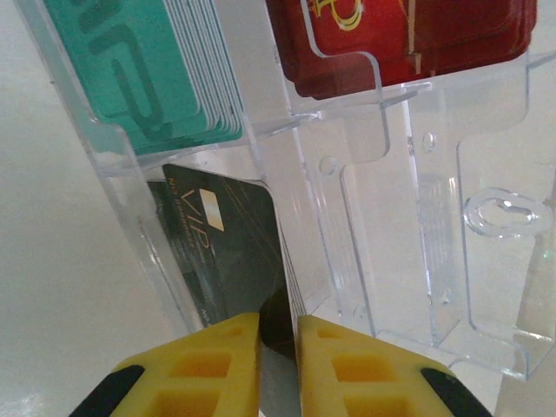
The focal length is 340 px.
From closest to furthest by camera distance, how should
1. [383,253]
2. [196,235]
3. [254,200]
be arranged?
[254,200]
[196,235]
[383,253]

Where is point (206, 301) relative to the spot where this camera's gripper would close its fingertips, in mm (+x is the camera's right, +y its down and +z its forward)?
(-25, -3, 19)

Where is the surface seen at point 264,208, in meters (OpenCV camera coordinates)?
(-0.003, 0.000, 0.078)

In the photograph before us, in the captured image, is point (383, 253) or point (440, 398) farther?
point (383, 253)

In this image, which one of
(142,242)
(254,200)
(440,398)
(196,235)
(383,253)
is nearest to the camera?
(440,398)

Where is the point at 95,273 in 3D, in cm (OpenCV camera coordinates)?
(-6.3, 2.2, 11.8)

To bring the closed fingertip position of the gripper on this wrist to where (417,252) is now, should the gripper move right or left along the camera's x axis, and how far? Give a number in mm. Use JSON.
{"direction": "right", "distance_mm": 96}

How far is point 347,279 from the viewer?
19.9 cm

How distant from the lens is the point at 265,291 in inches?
3.40

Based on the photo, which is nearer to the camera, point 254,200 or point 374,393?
point 374,393

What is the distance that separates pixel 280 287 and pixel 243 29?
0.105 meters

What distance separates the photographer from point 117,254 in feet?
0.398

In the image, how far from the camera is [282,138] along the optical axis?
0.502ft

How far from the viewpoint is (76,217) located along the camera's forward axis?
11.2cm

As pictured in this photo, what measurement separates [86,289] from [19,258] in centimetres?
2.2

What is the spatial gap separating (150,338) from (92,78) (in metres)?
0.096

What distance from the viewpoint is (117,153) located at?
11.5 centimetres

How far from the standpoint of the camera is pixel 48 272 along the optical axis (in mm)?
109

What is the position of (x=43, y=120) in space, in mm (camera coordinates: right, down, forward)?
(-71, -27, 103)

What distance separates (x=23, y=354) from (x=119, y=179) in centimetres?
6.3

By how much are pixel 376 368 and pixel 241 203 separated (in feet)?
0.153

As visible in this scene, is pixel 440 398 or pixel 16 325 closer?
pixel 440 398

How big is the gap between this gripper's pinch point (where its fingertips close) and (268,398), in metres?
0.022

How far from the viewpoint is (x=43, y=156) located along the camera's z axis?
0.104m

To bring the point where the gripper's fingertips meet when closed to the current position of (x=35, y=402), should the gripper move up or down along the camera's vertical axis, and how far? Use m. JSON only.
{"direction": "down", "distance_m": 0.031}

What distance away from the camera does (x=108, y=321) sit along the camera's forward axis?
0.402ft
